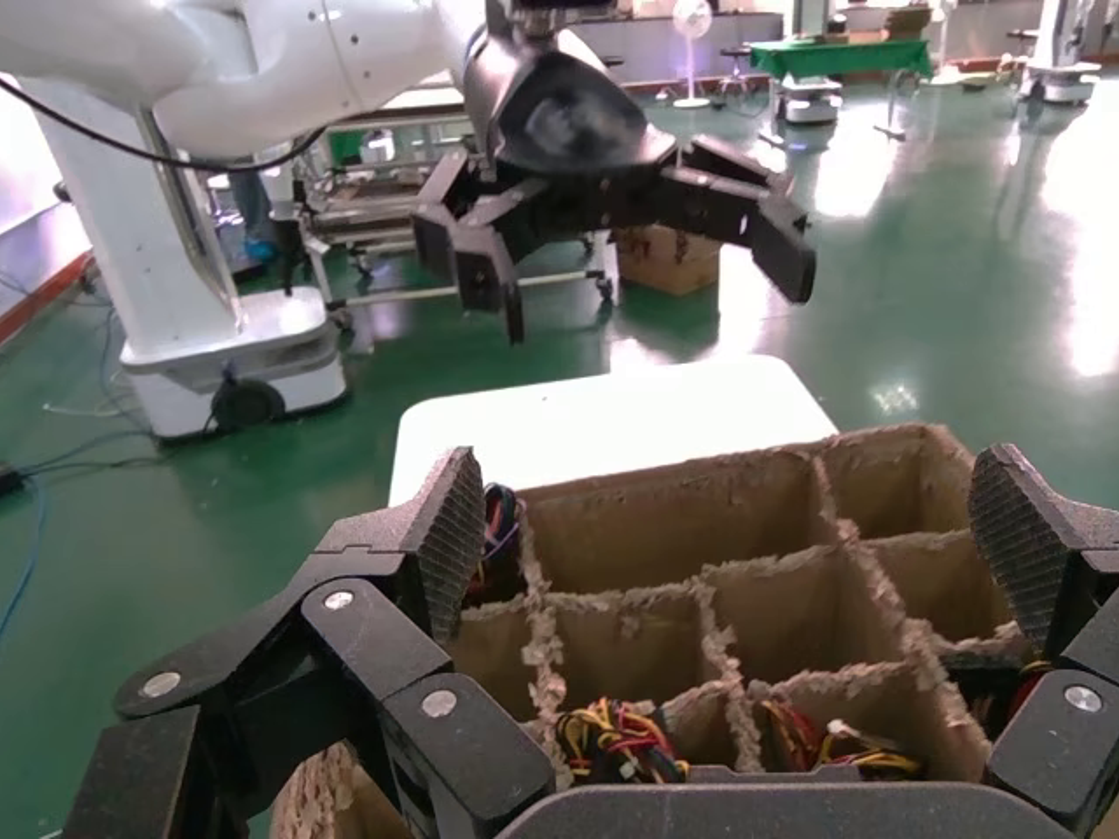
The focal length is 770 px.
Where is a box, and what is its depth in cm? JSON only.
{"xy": [665, 257], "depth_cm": 323.6}
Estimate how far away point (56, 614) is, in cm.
184.6
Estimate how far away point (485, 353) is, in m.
2.900
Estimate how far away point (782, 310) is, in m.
3.148
